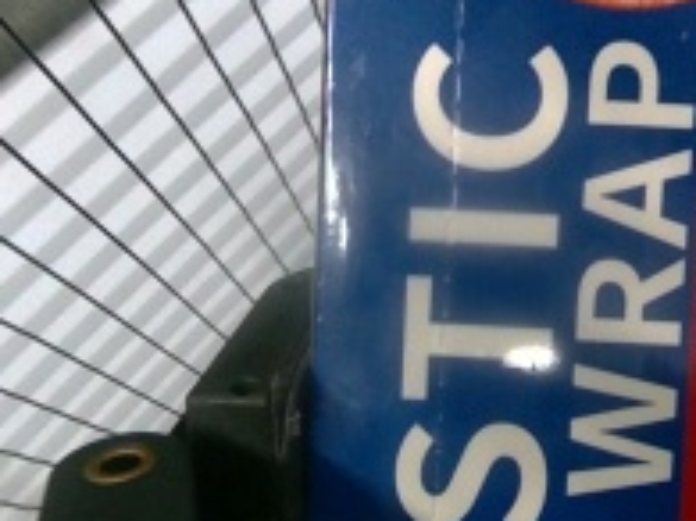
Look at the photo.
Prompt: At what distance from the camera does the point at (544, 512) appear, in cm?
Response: 6.2 cm

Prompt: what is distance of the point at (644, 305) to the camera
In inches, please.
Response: 2.4 in

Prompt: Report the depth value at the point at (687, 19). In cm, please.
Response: 6.1 cm

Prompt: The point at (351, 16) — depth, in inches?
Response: 2.6 in

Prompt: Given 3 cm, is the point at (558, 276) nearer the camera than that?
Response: no

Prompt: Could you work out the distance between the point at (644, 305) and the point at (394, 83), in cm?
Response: 2.8 cm

